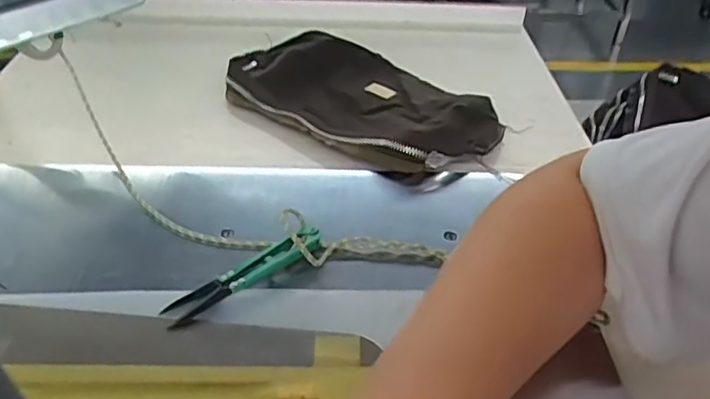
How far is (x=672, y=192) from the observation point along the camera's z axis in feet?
0.949

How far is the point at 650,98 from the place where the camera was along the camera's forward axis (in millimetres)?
725

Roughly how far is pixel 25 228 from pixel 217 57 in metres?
0.269

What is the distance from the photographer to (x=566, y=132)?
0.567 m

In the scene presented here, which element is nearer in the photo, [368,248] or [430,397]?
[430,397]

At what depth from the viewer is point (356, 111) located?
22.09 inches

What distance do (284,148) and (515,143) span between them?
0.643ft

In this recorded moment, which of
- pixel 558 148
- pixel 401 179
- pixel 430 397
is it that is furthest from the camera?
pixel 558 148

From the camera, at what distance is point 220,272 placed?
38.4 centimetres

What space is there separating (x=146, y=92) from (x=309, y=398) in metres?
0.376

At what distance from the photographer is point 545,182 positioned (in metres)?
0.346

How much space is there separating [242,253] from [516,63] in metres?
0.354

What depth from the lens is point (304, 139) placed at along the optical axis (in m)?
0.515

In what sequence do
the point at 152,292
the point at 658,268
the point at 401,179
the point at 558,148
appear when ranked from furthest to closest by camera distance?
the point at 558,148, the point at 401,179, the point at 152,292, the point at 658,268

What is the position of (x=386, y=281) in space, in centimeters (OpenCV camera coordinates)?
(2.0, 5.0, 38.4)

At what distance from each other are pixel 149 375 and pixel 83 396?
3.2cm

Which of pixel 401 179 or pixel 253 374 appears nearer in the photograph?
pixel 253 374

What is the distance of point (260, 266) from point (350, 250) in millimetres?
61

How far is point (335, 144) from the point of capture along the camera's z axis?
0.499 metres

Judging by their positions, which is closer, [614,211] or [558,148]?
[614,211]

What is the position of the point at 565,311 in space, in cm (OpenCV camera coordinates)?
(10.7, 5.7, 31.7)

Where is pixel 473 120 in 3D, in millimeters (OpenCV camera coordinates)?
(97, -64, 508)

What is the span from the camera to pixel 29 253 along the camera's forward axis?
402 mm
